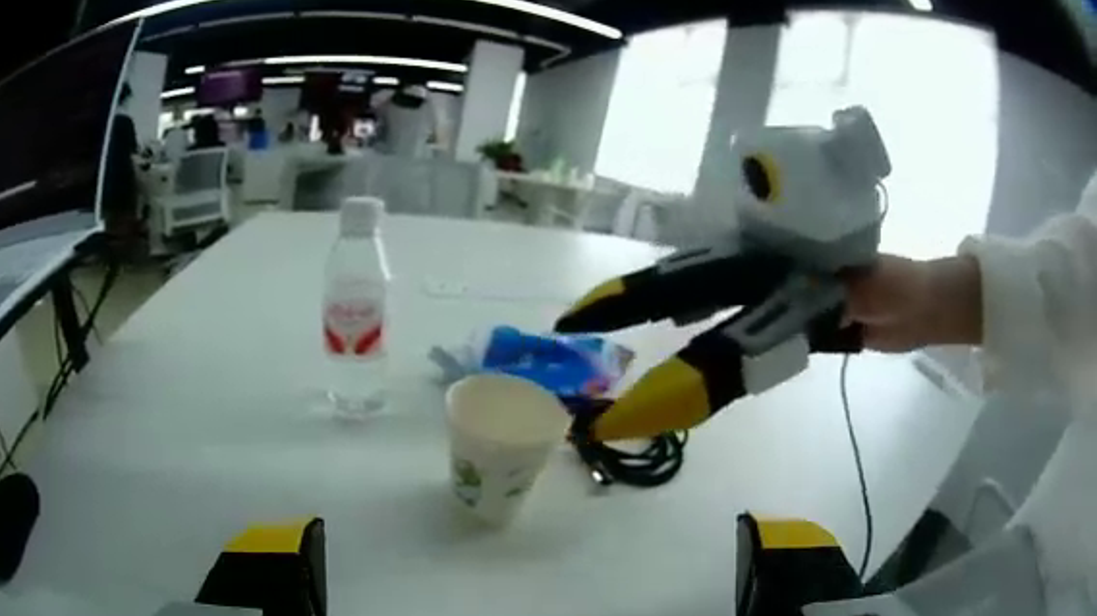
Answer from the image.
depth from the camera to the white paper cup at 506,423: 25.5 cm.
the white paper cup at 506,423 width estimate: 6.2 cm.
